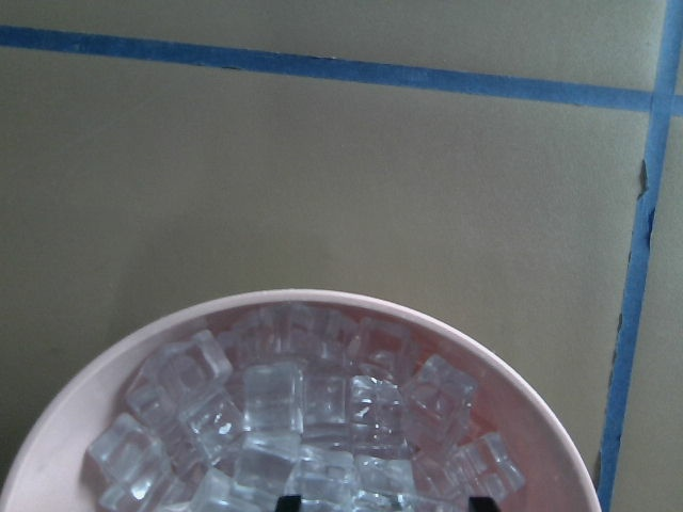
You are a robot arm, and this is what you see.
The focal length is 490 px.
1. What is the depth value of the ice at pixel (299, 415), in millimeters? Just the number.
196
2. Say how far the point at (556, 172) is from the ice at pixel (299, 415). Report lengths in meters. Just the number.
0.171
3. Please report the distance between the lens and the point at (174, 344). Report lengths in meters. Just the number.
0.192
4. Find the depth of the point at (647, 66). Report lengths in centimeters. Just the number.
24.3
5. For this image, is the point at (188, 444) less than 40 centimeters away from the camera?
Yes
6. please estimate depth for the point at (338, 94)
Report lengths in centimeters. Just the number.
24.5
